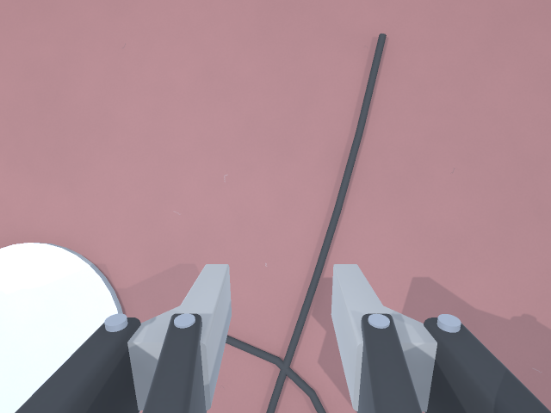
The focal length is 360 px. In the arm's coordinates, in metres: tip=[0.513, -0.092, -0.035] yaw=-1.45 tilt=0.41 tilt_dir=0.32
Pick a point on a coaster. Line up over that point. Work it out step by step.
Coaster: at (46, 314)
Where the gripper would land: (291, 273)
Offset right in the picture ≈ -0.120 m
Offset up in the picture ≈ -0.021 m
Picture right, in the arm's axes = (cos(yaw), sin(yaw)) = (cos(-1.45), sin(-1.45)) = (0.121, -0.993)
Picture up, in the arm's axes = (-sin(yaw), cos(yaw)) = (0.993, 0.121)
Move = offset right * picture right + offset up * picture up = -0.120 * (0.121, -0.993) + (-0.021) * (0.993, 0.121) = (-0.035, 0.117) m
New position = tip + move = (0.513, -0.092) + (-0.035, 0.117) = (0.478, 0.025) m
Length of the move = sqrt((-0.035)^2 + 0.117^2) = 0.122 m
Lined up to begin with (within 0.02 m)? 0.122 >= 0.02, so no
